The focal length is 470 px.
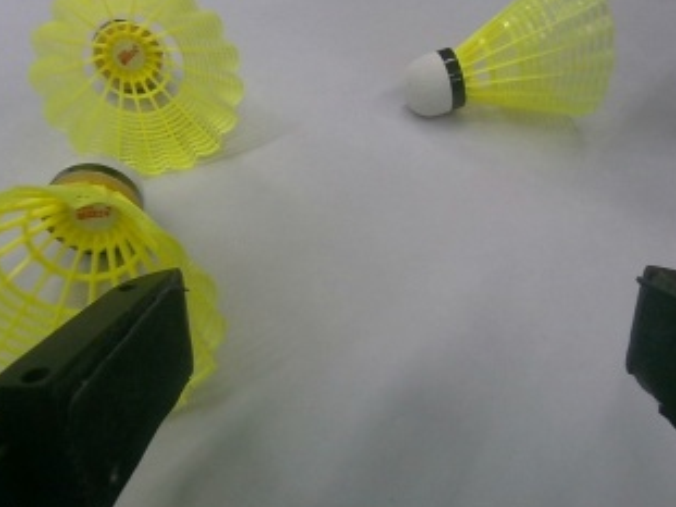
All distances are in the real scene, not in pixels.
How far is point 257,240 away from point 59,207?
5.7cm

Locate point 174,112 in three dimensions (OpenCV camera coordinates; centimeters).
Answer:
(-6.6, -5.7, 19.4)

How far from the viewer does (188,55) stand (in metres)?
0.186

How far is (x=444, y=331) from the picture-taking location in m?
0.141

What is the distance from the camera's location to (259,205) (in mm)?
172

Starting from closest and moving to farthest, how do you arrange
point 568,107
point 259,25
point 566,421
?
point 566,421
point 568,107
point 259,25

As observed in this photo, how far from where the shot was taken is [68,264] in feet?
0.483

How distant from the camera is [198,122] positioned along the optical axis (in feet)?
0.619

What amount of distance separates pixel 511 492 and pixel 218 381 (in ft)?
0.259

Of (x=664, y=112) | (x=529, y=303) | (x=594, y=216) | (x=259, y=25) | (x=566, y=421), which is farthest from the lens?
(x=259, y=25)

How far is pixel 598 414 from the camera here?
12.6 cm

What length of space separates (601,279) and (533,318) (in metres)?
0.034

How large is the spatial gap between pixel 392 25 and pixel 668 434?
0.821ft

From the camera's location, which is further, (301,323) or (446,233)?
(446,233)

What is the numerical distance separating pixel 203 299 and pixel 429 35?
217mm

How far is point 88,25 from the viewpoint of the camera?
151 mm

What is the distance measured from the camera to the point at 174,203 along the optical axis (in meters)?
0.170

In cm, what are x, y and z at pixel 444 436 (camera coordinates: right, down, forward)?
(2.8, 4.7, 12.0)

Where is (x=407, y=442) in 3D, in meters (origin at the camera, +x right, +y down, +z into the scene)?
(0.018, 0.048, 0.118)

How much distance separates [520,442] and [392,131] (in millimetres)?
137

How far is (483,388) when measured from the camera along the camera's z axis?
0.129 metres

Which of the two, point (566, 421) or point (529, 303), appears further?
point (529, 303)

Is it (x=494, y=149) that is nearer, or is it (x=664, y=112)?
(x=494, y=149)
